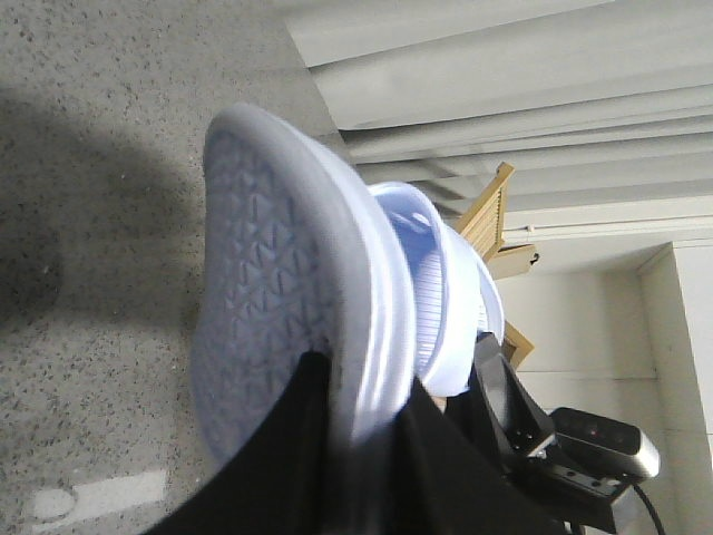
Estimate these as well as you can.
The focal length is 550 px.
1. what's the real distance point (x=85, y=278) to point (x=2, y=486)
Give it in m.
Around 0.098 m
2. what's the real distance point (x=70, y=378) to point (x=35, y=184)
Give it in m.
Around 0.092 m
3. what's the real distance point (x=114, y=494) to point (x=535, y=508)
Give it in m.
Around 0.285 m
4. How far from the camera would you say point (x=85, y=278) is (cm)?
Around 27.8 cm
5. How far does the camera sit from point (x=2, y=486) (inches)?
Around 8.8 in
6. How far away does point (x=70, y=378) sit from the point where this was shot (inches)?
Around 10.4 in
